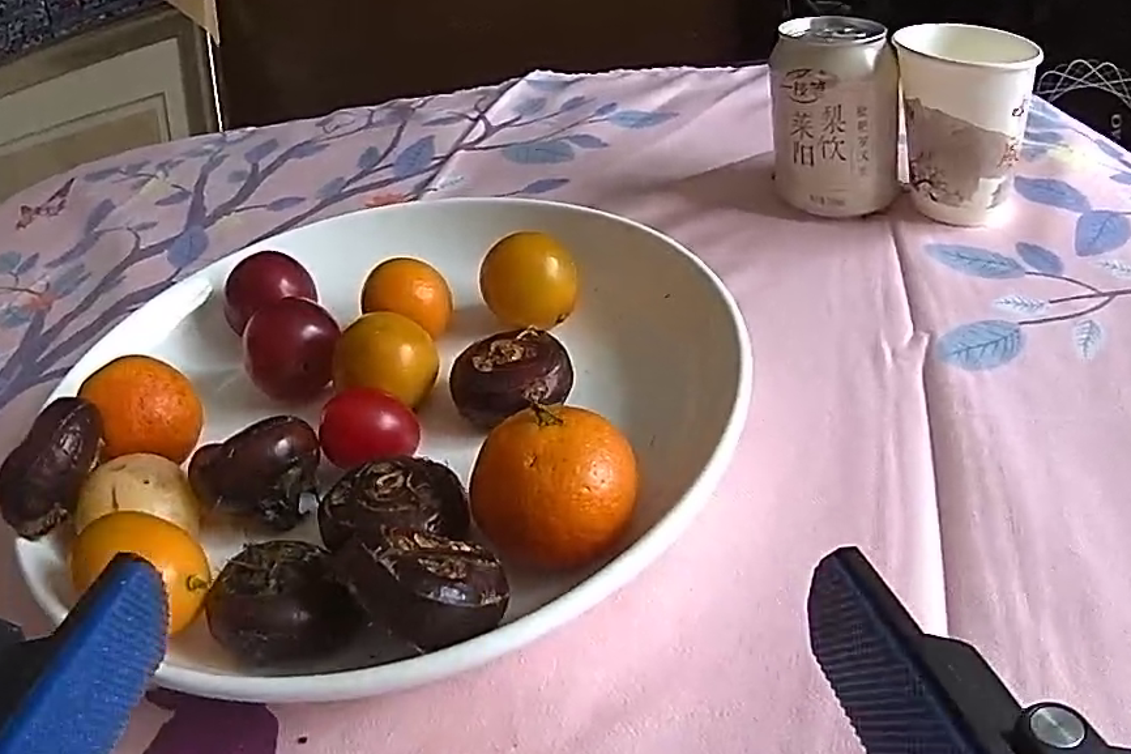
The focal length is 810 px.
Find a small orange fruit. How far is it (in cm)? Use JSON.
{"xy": [554, 477], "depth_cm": 19.6}
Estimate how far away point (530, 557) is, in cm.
20.1
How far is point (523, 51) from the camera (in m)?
1.115
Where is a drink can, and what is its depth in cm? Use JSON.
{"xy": [829, 69], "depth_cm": 32.5}
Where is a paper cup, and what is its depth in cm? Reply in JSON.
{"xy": [960, 76], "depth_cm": 28.9}
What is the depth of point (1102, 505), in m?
0.183
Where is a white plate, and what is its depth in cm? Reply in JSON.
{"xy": [656, 335], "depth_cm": 28.6}
